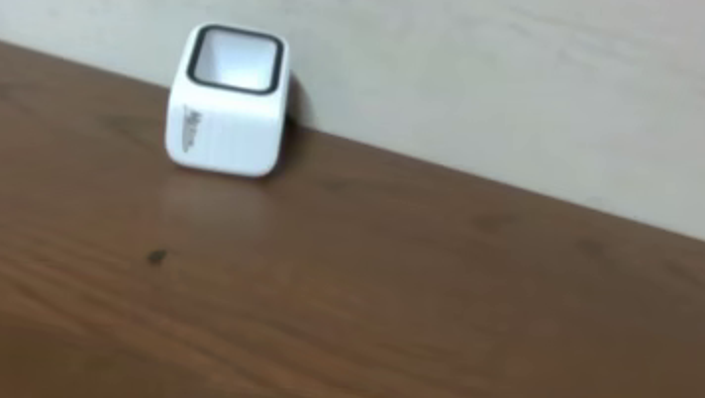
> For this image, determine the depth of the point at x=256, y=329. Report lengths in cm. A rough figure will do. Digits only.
36
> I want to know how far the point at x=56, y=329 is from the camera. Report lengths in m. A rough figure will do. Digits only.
0.34
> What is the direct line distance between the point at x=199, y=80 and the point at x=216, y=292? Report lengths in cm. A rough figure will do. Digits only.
19
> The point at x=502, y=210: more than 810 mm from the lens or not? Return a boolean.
false
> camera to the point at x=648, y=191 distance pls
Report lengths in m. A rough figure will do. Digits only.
0.58
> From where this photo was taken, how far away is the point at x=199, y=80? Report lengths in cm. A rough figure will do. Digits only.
51
